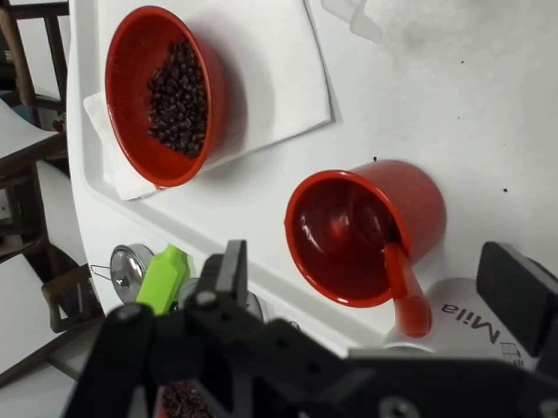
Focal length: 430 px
what's the real distance the narrower red mug at column 419, row 197 to the red bowl at column 128, row 105
Measure in cm. Leave out the unit. -> 32.1
What's farther from the viewpoint: the red bowl at column 128, row 105 or the narrower red mug at column 419, row 197? -> red bowl
What is the direct line distance between pixel column 362, row 150 and the spoon at column 404, row 284? Measure in cm. Leave out the unit. -> 16.4
How far off is pixel column 161, row 370 from whoever took this picture? Measure in cm. Leave out the unit. -> 11.2
Is distance camera to pixel column 362, row 150 smaller than 60 centimetres? Return a boolean. -> true
does the camera sit more than 7 centimetres from pixel column 237, row 339
Return a boolean. -> true
camera to pixel column 537, row 282 distance pls
Measure in cm. Leave out the unit. -> 12.7
